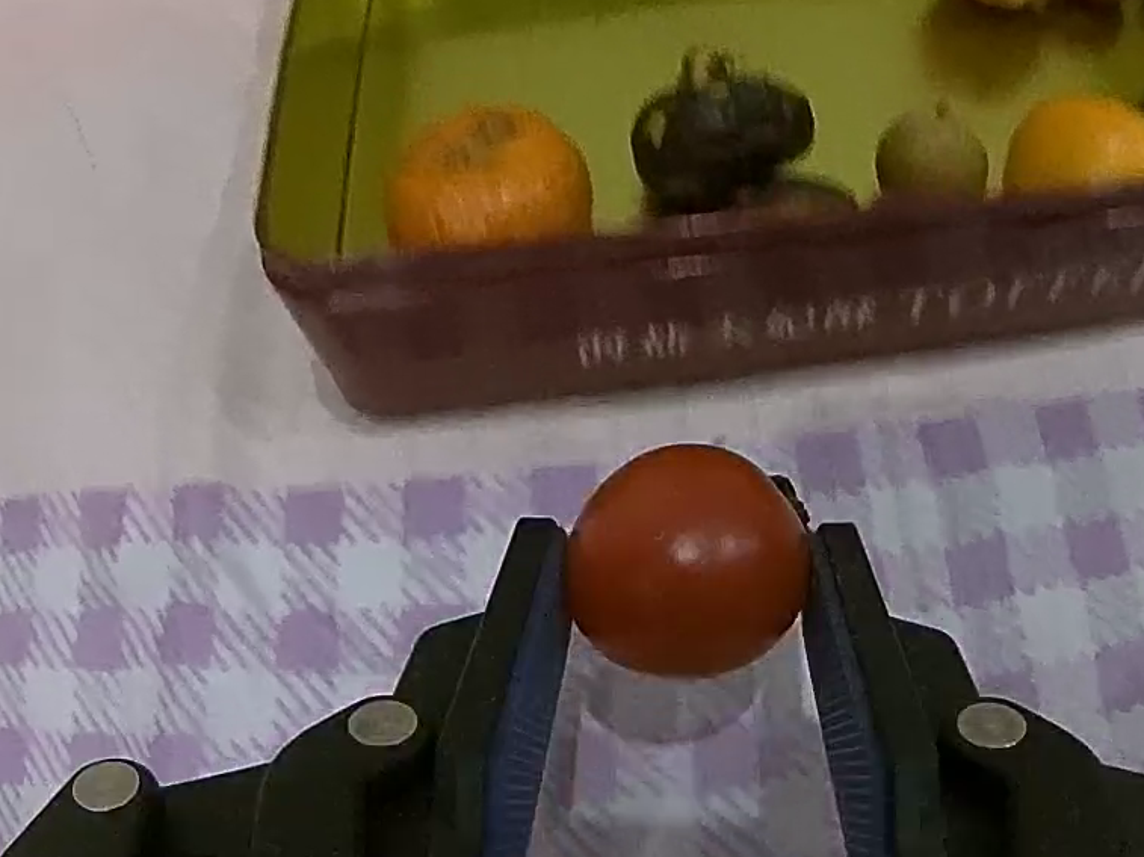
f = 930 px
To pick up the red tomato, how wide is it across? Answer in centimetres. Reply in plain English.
A gripper closing on the red tomato needs an opening of about 3.0 centimetres.
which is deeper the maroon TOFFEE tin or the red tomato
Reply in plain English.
Of the maroon TOFFEE tin and the red tomato, the more remote from the camera is the maroon TOFFEE tin.
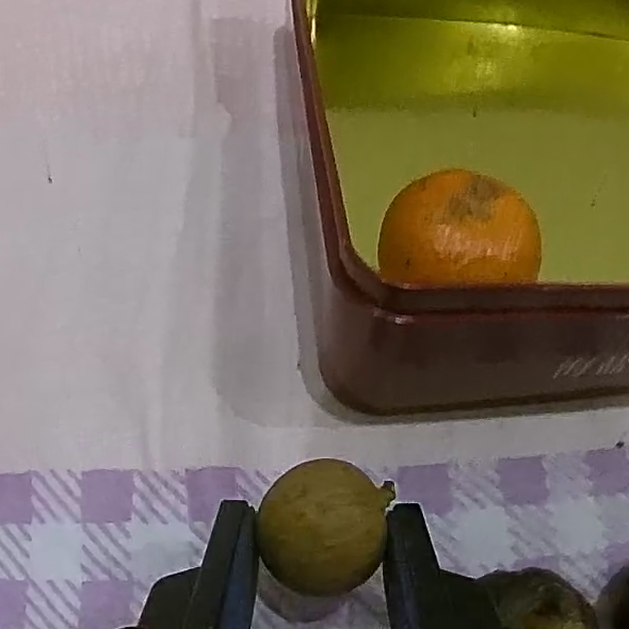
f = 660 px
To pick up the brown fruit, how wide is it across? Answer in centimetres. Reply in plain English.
A gripper closing on the brown fruit needs an opening of about 2.3 centimetres.
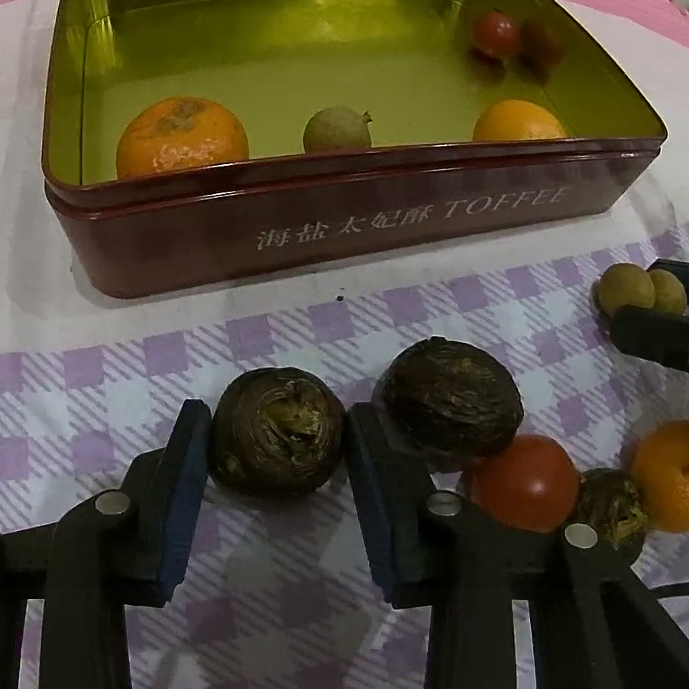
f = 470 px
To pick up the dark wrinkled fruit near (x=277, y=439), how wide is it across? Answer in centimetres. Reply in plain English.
A gripper closing on the dark wrinkled fruit near (x=277, y=439) needs an opening of about 3.1 centimetres.
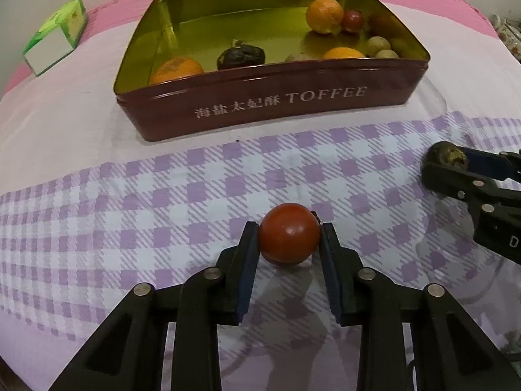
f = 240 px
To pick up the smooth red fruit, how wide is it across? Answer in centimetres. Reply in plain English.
A gripper closing on the smooth red fruit needs an opening of about 3.0 centimetres.
